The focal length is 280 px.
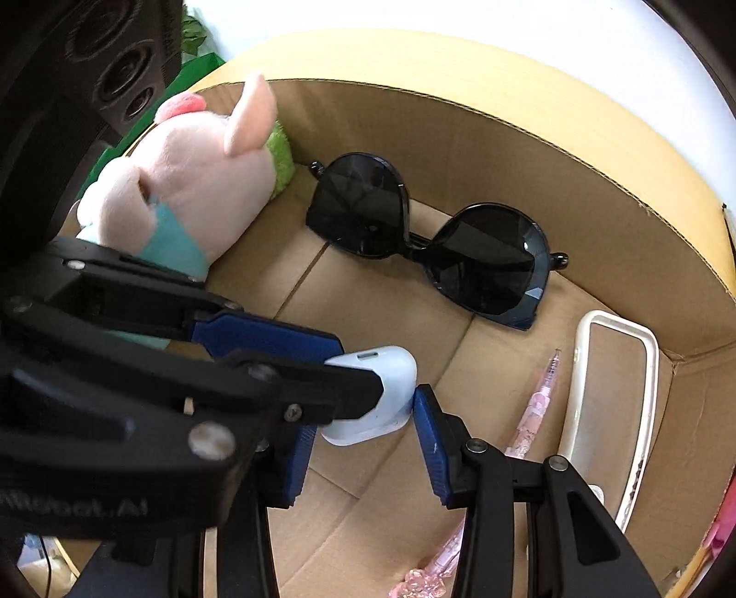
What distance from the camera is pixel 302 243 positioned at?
0.502 ft

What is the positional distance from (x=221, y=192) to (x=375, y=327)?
10.8cm

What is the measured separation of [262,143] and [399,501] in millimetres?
197

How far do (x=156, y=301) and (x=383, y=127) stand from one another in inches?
4.82

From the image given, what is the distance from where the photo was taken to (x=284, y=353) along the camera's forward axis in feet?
0.30

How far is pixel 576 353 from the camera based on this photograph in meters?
0.11

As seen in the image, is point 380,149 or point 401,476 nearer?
point 401,476

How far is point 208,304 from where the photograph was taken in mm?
78

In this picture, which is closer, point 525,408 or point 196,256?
point 525,408

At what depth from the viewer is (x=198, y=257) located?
0.14 m

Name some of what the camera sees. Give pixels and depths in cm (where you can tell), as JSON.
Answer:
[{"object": "pink pen", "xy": [534, 414], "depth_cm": 10.8}, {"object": "clear phone case", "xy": [612, 414]}, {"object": "pig plush", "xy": [193, 184], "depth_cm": 11.0}]

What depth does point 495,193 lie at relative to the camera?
115 mm

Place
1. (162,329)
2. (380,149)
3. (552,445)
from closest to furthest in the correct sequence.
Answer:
1. (162,329)
2. (552,445)
3. (380,149)

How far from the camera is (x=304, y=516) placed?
0.356 ft

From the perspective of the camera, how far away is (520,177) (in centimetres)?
9.7

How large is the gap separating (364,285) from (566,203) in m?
0.10

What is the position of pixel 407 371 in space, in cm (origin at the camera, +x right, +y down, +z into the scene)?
(1.6, 2.1, 10.4)

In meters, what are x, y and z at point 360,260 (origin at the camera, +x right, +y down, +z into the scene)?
(-0.002, -0.029, 0.145)
